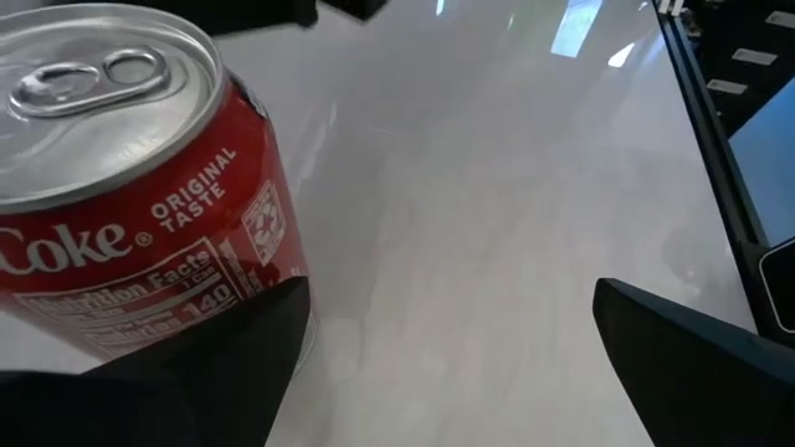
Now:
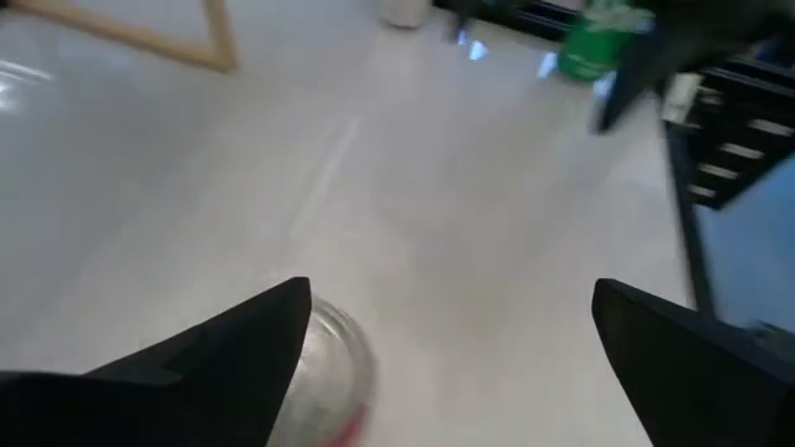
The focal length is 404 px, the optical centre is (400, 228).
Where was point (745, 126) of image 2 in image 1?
[764, 22]
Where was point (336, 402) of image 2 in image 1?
hidden
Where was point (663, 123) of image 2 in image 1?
[663, 18]
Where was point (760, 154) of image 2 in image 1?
[773, 57]
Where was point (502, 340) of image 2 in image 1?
[462, 282]
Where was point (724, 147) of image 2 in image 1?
[737, 54]
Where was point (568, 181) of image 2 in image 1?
[546, 83]
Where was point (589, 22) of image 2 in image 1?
out of view
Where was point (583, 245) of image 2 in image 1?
[571, 154]
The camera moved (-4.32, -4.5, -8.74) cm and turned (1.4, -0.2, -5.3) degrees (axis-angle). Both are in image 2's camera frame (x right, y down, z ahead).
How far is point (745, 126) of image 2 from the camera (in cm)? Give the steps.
In image 1: (764, 22)
Lens distortion: small
Corrected for the turn = (764, 22) rotated by (-1.4, 0.2, 5.3) degrees = (779, 68)
Parallax in y = 68 − 126 = -58 px
Pixels from centre = 68 − 228 = -160 px
Depth = (focal length × move down − pixels from centre × move ahead) / parallax = (404 × (-4.5) − (-160) × (-8.74)) / (-58) = (-1818 − 1398.4) / (-58) = -3216.4 / (-58) = 55.5 cm
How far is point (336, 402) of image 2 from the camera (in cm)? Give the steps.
In image 1: hidden, so can't triangulate
Estimated depth ≈ 24.1 cm
